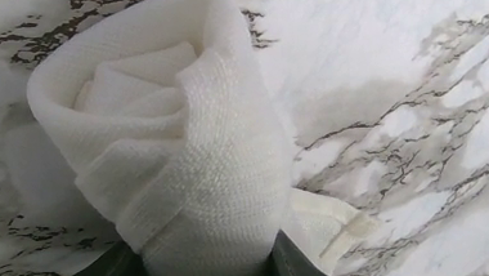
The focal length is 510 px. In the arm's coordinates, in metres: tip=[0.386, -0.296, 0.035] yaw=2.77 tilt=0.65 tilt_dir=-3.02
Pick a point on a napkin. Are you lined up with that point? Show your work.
Napkin: at (167, 151)
Going straight down, the gripper lands at: (207, 238)
Offset right in the picture ≈ -0.018 m
Offset up in the picture ≈ 0.042 m
Picture right, in the arm's axes = (cos(yaw), sin(yaw)) = (cos(2.77), sin(2.77)) = (-0.932, 0.363)
Picture up, in the arm's axes = (-sin(yaw), cos(yaw)) = (-0.363, -0.932)
Move = offset right × picture right + offset up × picture up = -0.018 × (-0.932, 0.363) + 0.042 × (-0.363, -0.932) = (0.002, -0.046) m
Target = tip + move = (0.386, -0.296) + (0.002, -0.046) = (0.388, -0.342) m
Distance to move = √(0.002² + (-0.046)²) = 0.046 m
Lined up (within 0.02 m)? 0.046 ≥ 0.02, so no
